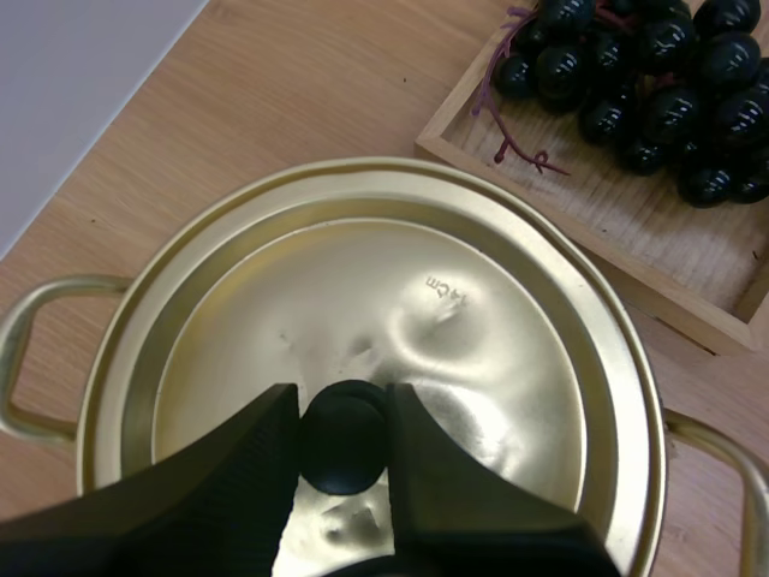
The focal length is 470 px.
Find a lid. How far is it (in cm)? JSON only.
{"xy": [380, 271], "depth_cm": 14.5}
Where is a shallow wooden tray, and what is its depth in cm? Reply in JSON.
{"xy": [690, 265], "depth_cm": 20.2}
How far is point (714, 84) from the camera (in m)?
0.167
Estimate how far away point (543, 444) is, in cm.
13.3
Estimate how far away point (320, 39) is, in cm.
24.3
